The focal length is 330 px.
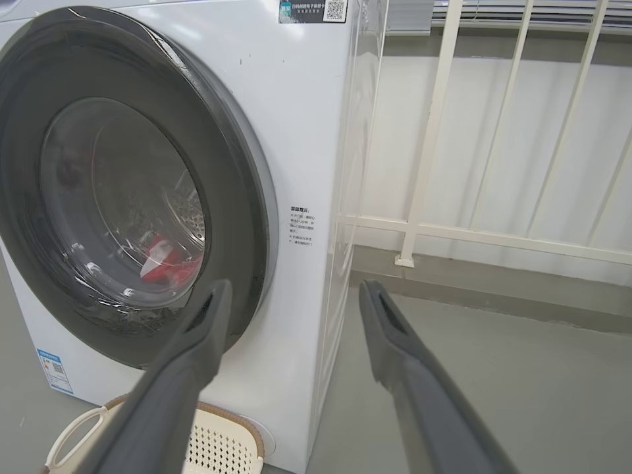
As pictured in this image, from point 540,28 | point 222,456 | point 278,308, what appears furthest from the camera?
point 540,28

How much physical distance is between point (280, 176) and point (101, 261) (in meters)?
0.38

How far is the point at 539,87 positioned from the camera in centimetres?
119.5

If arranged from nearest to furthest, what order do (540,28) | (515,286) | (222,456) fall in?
(222,456) → (540,28) → (515,286)

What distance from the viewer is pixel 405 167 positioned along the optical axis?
1.35 metres

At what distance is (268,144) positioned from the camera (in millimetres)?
366

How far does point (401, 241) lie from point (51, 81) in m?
1.30

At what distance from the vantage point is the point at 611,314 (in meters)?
1.10

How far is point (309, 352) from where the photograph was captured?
1.456 feet

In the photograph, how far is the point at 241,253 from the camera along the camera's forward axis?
1.206ft

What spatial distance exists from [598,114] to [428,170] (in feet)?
1.84

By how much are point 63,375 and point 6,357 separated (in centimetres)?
32.0

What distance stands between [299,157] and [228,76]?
0.373 feet

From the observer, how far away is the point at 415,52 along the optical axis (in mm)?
1242

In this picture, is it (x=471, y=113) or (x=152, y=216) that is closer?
(x=152, y=216)

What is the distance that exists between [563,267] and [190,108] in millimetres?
1548

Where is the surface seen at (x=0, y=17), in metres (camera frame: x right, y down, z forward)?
(-0.412, -0.291, 0.387)

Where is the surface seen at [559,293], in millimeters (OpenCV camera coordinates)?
(880, 206, 1224)

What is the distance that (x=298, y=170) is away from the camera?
14.51 inches

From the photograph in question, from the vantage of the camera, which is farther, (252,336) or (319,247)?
(252,336)

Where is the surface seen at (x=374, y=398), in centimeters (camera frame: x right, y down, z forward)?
(13.8, 38.5, 75.4)

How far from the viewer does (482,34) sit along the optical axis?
47.13 inches
